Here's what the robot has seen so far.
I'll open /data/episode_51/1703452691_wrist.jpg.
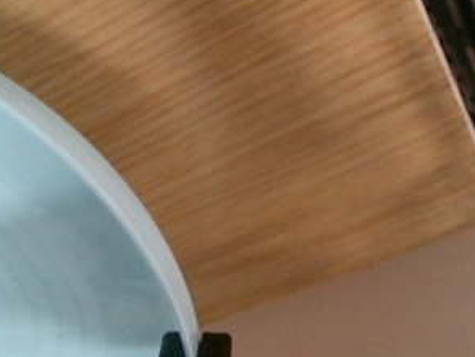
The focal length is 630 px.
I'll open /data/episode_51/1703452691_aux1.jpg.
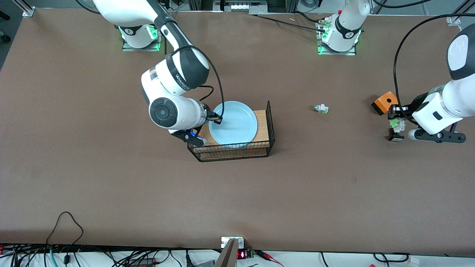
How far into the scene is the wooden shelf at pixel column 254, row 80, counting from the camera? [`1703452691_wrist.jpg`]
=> 154 mm
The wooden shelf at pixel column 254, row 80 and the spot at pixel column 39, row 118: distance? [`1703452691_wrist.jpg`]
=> 53 mm
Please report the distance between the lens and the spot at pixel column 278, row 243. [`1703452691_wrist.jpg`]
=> 184 mm
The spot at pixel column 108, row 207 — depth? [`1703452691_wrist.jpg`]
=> 136 mm
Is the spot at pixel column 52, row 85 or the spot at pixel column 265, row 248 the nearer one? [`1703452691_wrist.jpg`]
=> the spot at pixel column 52, row 85
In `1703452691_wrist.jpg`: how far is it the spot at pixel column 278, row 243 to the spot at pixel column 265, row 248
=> 4 mm
